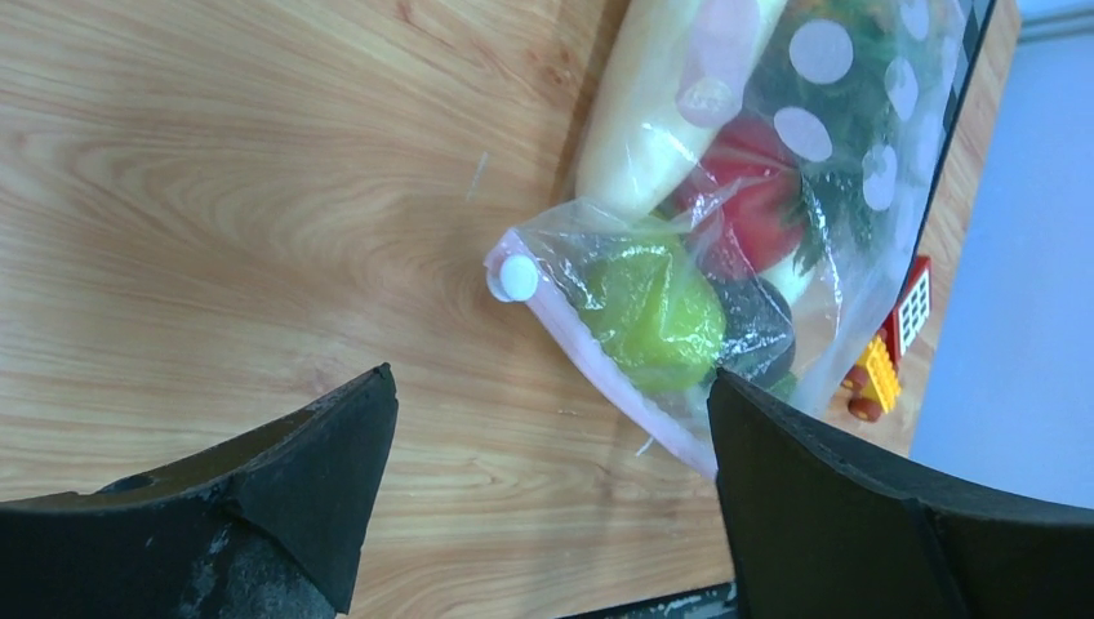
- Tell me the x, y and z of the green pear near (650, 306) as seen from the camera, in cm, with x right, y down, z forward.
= 3.9, -0.4, 23.2
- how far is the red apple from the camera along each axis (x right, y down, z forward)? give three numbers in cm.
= 8.0, -5.4, 24.6
